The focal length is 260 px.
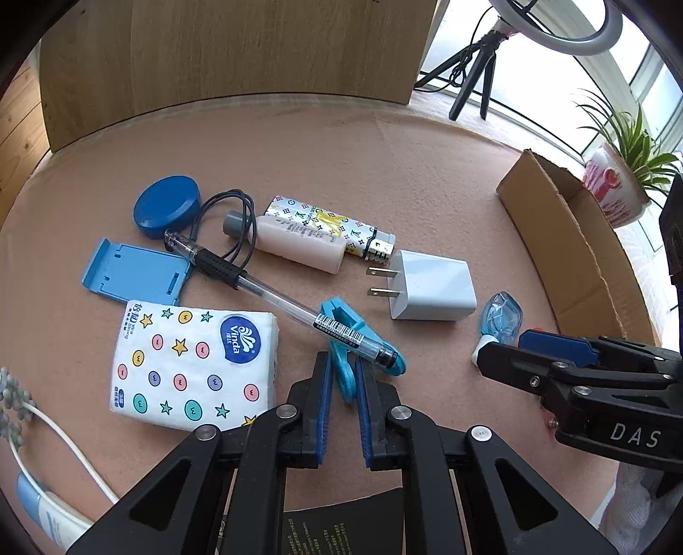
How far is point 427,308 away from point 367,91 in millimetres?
312

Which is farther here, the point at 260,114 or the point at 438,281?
the point at 260,114

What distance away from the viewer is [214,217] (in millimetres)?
150

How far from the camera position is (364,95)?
28.1 cm

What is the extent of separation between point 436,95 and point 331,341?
50.3 cm

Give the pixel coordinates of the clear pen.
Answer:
(273, 299)

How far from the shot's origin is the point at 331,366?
0.378 ft

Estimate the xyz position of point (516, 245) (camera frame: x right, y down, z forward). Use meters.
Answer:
(0.161, -0.043, 0.204)

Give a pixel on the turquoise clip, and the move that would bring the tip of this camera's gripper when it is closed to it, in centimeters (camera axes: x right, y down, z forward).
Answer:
(344, 370), offset (0.1, 0.0, -1.6)

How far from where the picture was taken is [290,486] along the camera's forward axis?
96 millimetres

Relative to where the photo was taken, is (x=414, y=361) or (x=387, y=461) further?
(x=414, y=361)

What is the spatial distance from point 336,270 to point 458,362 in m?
0.089

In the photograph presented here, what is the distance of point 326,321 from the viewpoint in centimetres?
11.6

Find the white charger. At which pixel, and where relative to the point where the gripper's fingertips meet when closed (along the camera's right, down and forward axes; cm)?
(431, 290), offset (4.6, -3.5, 0.1)

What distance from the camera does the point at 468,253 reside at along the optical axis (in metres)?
0.182

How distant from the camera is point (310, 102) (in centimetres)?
24.7

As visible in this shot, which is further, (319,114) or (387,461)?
(319,114)

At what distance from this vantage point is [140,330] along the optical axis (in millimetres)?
87

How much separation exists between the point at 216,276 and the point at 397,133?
9.23 inches

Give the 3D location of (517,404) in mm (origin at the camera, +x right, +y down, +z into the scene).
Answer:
(117, 75, 136)
